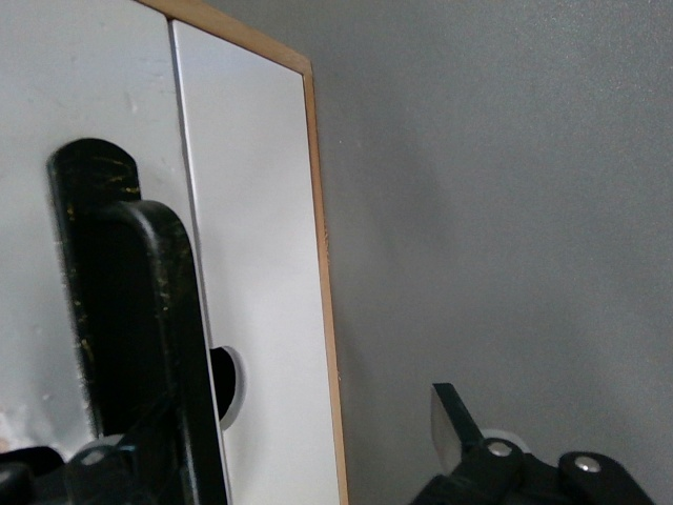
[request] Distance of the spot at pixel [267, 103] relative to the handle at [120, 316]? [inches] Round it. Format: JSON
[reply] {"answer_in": 5}
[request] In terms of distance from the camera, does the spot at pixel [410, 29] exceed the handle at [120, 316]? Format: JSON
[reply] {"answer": true}
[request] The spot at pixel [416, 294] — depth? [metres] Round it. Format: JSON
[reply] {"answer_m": 0.26}
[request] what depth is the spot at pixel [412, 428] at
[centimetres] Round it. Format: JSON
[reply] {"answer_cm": 27}
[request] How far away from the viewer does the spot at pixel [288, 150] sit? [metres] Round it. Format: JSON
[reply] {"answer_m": 0.24}
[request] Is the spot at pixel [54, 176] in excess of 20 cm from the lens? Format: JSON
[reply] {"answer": false}
